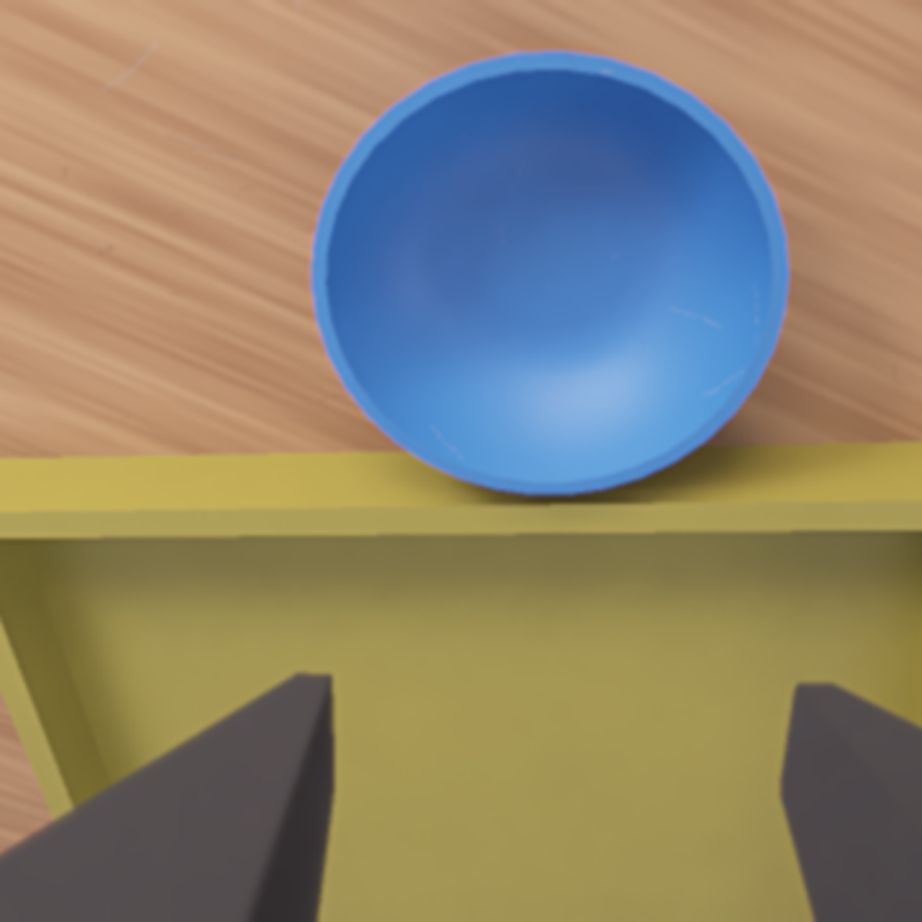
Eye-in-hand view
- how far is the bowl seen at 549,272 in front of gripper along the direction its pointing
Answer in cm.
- Approx. 15 cm.
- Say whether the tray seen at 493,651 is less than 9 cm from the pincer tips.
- No.
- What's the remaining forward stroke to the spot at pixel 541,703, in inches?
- Approx. 7 in.
